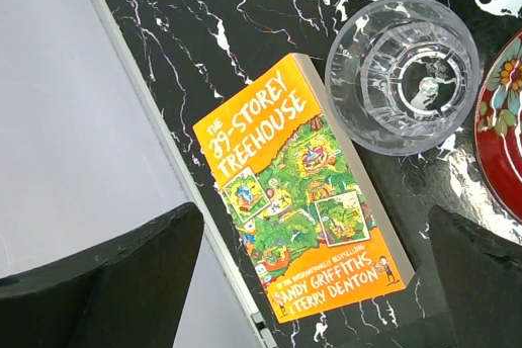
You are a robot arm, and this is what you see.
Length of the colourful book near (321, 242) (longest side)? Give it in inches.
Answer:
Tip to tip, the colourful book near (321, 242) measures about 7.7 inches.
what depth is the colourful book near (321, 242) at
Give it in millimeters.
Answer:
The z-distance from the camera to the colourful book near (321, 242) is 319 millimeters.
